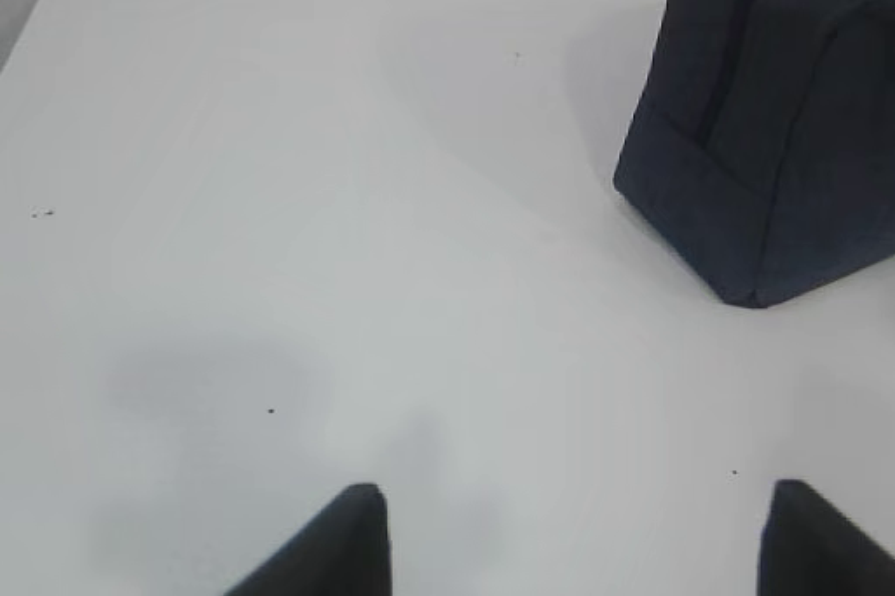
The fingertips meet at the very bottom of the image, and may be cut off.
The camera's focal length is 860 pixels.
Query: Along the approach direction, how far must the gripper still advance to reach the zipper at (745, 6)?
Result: 301 millimetres
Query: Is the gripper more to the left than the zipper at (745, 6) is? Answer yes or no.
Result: Yes
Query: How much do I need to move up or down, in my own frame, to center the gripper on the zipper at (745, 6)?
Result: 68 millimetres up
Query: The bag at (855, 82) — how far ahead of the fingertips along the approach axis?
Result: 287 millimetres
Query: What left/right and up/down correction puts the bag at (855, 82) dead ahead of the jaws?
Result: 124 millimetres to the right and 37 millimetres up
